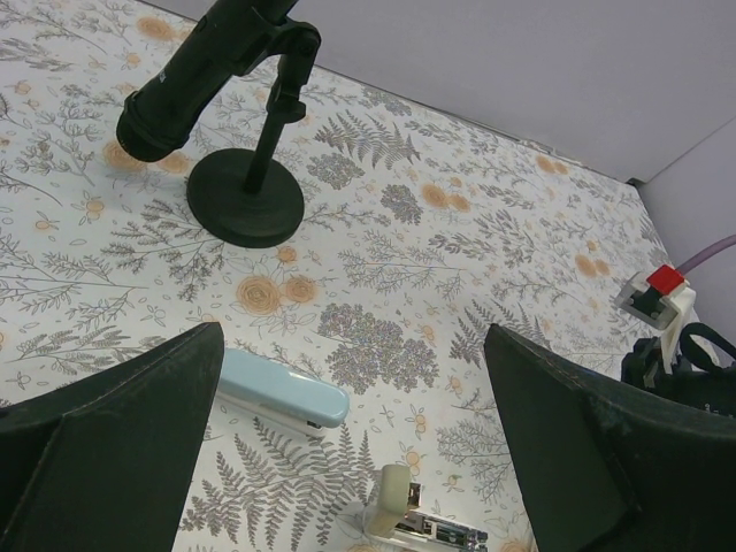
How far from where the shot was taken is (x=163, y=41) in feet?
1.685

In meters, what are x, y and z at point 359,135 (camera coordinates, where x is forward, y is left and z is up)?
(0.582, -0.001, 0.187)

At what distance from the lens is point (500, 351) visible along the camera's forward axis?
0.135 meters

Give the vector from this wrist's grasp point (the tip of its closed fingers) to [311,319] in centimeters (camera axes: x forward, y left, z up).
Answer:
(26.8, 4.3, -1.8)

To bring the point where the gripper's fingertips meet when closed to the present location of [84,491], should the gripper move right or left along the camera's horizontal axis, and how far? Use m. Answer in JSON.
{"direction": "left", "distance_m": 0.045}

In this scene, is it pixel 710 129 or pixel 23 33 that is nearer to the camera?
pixel 23 33

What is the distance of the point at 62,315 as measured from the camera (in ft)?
1.079

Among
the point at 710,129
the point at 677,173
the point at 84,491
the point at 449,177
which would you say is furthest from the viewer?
the point at 677,173

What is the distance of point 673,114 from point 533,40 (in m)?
0.325

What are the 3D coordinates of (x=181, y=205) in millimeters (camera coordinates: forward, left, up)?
(418, 165, 70)

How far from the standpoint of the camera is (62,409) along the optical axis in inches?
3.02

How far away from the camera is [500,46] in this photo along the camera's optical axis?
64.3 cm

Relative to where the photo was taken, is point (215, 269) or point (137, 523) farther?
point (215, 269)

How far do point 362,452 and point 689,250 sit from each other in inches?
30.15

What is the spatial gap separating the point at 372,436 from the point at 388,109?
0.454m

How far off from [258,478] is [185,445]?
239 mm

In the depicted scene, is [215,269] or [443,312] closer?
[215,269]

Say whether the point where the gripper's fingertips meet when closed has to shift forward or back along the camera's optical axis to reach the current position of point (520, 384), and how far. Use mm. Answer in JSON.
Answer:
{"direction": "back", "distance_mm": 30}

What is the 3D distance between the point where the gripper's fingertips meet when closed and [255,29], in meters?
0.230

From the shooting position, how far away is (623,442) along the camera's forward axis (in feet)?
0.240

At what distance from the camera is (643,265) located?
0.738m

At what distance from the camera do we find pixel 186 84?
12.09 inches

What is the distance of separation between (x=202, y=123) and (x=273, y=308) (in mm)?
223

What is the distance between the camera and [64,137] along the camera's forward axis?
40.0 centimetres

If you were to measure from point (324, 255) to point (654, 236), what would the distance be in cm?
67.0

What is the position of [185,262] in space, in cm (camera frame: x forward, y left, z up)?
(39.1, 15.1, 1.5)

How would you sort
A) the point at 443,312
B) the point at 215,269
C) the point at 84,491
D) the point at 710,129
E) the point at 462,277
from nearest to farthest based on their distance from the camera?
the point at 84,491, the point at 215,269, the point at 443,312, the point at 462,277, the point at 710,129
